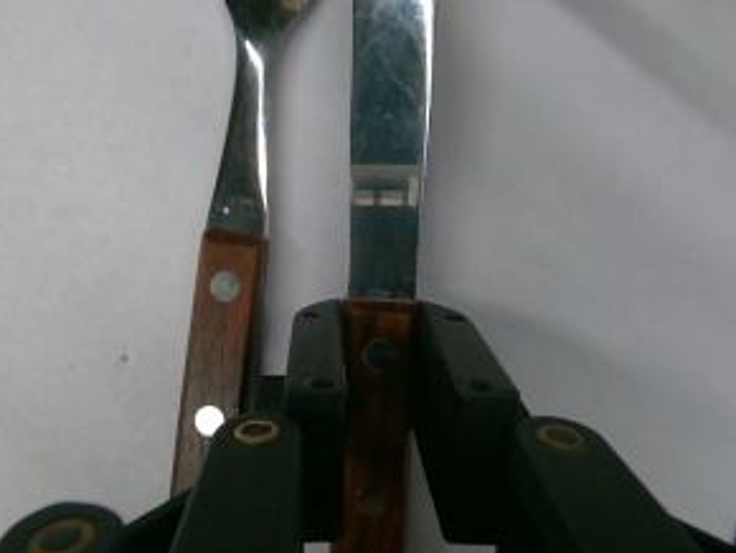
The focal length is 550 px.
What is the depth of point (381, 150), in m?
0.086
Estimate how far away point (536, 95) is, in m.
0.109
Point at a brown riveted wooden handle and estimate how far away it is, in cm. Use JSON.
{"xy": [219, 366], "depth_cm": 11.0}
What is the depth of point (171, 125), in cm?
11.4
